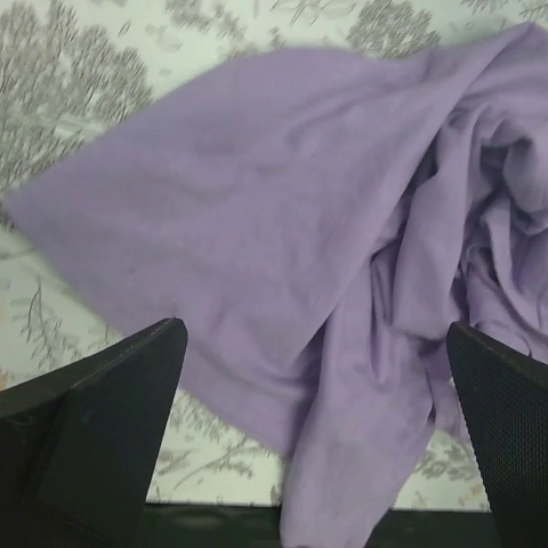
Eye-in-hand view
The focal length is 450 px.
Input: How far away along the pointing direction is the purple fabric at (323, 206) from the gripper fingertips?
Output: 11.7 cm
